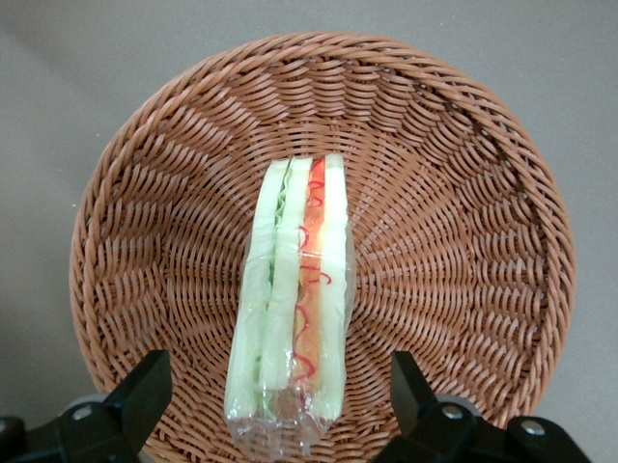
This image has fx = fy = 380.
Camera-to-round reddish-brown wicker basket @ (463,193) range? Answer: 0.248 metres
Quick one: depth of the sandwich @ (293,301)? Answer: 0.167 metres
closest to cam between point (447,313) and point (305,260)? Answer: Point (305,260)
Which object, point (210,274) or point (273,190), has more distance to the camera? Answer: Point (210,274)
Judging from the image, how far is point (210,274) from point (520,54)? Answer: 0.261 metres
